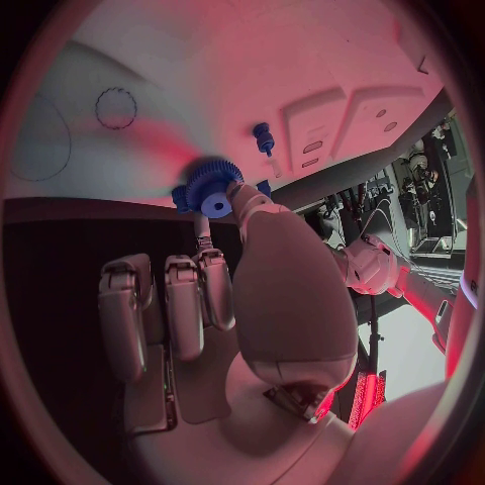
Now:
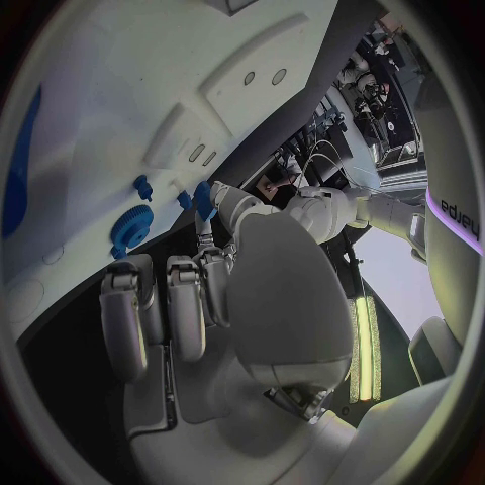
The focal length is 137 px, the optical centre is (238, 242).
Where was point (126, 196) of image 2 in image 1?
[239, 133]
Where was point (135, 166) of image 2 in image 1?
[275, 106]
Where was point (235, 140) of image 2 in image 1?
[329, 162]
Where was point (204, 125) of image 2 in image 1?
[336, 126]
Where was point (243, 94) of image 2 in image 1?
[370, 122]
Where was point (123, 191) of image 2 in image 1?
[243, 123]
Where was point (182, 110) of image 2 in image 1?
[341, 96]
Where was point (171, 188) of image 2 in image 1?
[264, 168]
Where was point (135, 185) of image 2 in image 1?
[257, 128]
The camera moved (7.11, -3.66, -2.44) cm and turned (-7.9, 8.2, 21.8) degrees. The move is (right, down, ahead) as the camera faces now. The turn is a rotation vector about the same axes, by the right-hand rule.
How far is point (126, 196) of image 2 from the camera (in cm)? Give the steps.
Match in image 1: (239, 133)
Lens distortion: too large to triangulate
Depth: about 10.6 cm
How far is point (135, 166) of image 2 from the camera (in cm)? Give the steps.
Match in image 1: (275, 106)
Lens distortion: too large to triangulate
Depth: about 9.0 cm
